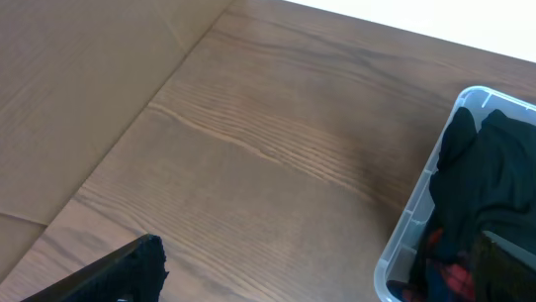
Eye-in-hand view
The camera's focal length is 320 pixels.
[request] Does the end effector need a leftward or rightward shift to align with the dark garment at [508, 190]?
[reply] Right
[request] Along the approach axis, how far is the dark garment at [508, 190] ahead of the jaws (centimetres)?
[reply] About 19.2 centimeters
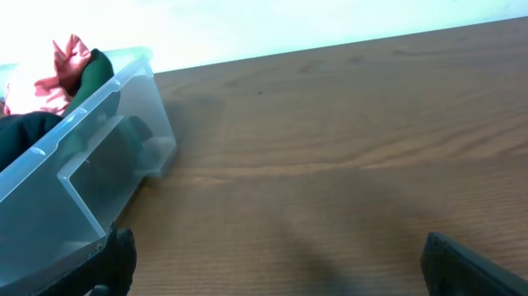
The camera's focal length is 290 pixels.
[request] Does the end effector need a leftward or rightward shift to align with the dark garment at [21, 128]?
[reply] Left
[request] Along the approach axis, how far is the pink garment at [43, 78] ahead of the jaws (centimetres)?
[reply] About 23.3 centimeters
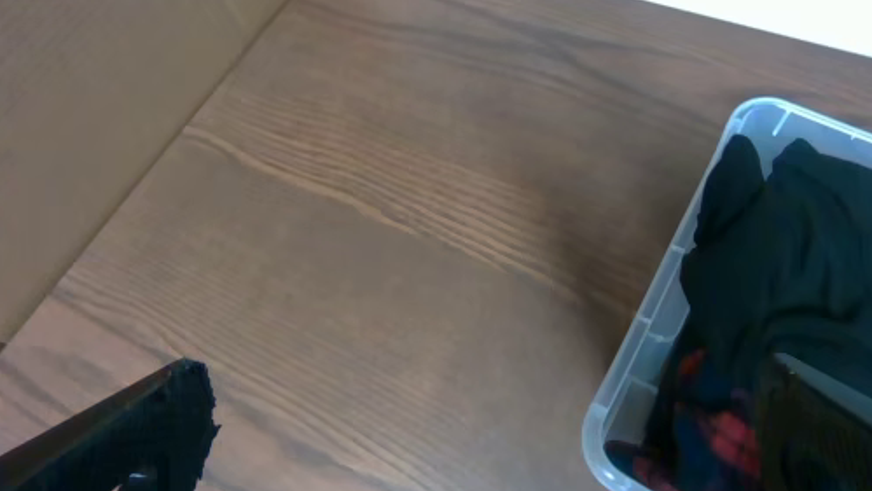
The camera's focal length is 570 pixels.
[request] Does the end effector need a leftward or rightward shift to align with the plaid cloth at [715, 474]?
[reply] Right
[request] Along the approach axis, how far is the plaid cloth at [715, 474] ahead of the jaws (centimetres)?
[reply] About 12.4 centimeters
